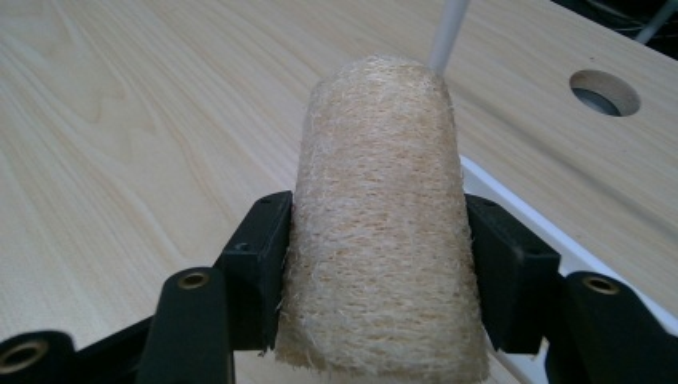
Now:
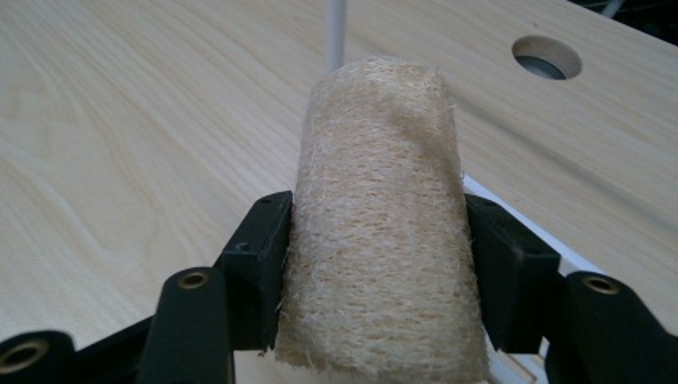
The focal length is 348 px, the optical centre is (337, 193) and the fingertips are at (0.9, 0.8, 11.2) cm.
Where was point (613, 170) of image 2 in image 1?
[675, 212]
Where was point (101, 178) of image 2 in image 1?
[178, 186]
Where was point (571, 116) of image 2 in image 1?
[631, 154]
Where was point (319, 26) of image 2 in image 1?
[379, 48]
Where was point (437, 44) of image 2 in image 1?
[495, 72]
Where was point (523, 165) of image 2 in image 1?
[584, 201]
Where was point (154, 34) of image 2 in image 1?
[223, 48]
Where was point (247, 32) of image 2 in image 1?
[311, 51]
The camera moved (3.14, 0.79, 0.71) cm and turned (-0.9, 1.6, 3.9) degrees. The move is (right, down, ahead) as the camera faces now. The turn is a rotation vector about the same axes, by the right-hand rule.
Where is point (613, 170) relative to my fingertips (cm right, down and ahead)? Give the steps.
Match in image 1: (675, 212)
Lens distortion: small
Without the rotation = (675, 212) rotated by (0.9, -1.6, -3.9) degrees = (657, 184)
Parallax in x = 657 − 613 = 44 px
Pixels from centre = 657 − 337 = 320 px
Depth = (focal length × move right − pixels from centre × move ahead) / parallax = (348 × 3.14 − 320 × 0.71) / 44 = (1092.72 − 227.2) / 44 = 865.52 / 44 = 19.7 cm
Right of the camera ≈ 15.8 cm
Down from the camera ≈ -1.3 cm
Offset = (right, down, depth) − fingertips = (15.8, -1.3, 19.7) − (0.9, 0.8, 11.2) = (14.9, -2.1, 8.5) cm
Between the fingers? no
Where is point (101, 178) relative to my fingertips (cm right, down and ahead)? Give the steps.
Match in image 1: (178, 186)
Lens distortion: small
Without the rotation = (178, 186) rotated by (0.9, -1.6, -3.9) degrees = (166, 192)
Parallax in x = 166 − 101 = 65 px
Pixels from centre = 166 − 337 = -171 px
Depth = (focal length × move right − pixels from centre × move ahead) / parallax = (348 × 3.14 − (-171) × 0.71) / 65 = (1092.72 − (-121.41)) / 65 = 1214.13 / 65 = 18.7 cm
Right of the camera = (x − centre x) × depth / focal length = (101 − 337) × 18.7 / 348 = -12.7 cm
Down from the camera = (y − centre y) × depth / focal length = (178 − 193) × 18.7 / 348 = -0.8 cm
Offset = (right, down, depth) − fingertips = (-12.7, -0.8, 18.7) − (0.9, 0.8, 11.2) = (-13.6, -1.6, 7.5) cm
Between the fingers? no
